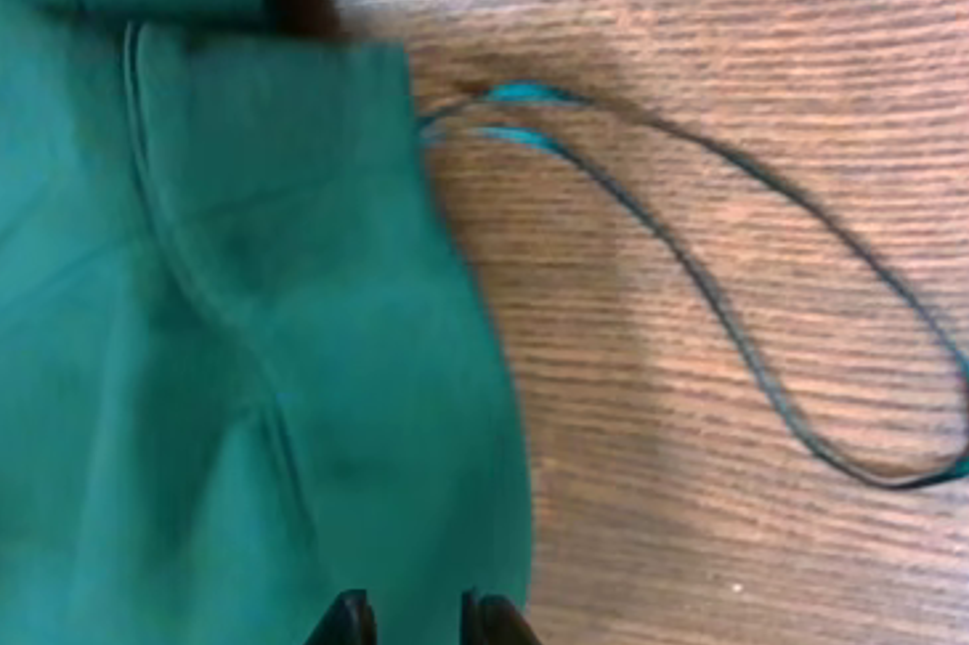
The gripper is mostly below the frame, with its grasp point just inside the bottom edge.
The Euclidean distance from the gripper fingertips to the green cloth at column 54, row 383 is 5.2 in.
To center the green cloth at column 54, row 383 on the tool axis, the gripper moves 3.4 in to the left and 0.9 in down.
